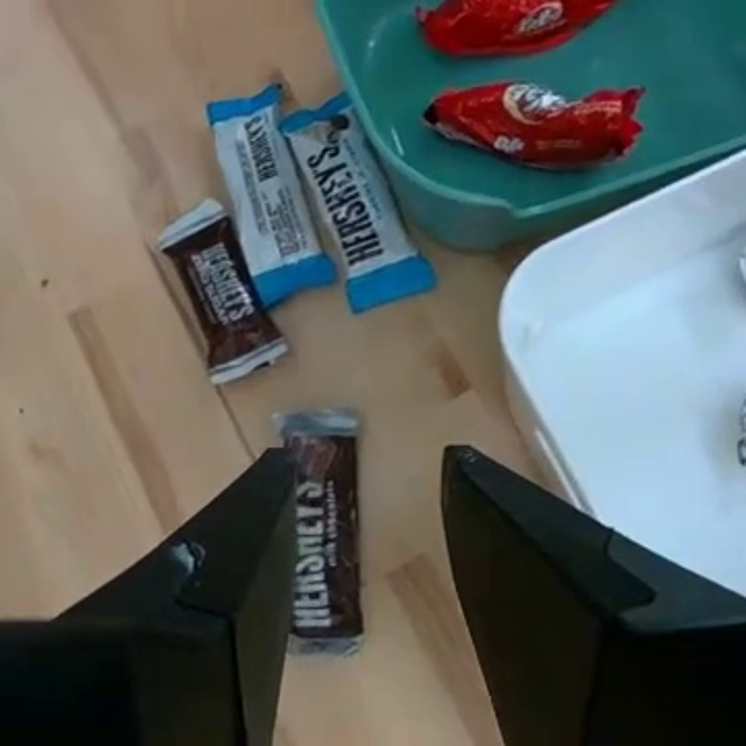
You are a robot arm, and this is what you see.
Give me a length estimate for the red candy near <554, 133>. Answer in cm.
It comes to about 7.7cm.
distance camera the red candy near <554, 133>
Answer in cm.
24.4cm or so.
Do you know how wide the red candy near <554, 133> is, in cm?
It measures about 2.8cm.
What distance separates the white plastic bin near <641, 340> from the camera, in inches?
Roughly 9.6in from the viewpoint.
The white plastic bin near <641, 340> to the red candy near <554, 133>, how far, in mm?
That's roughly 81mm.
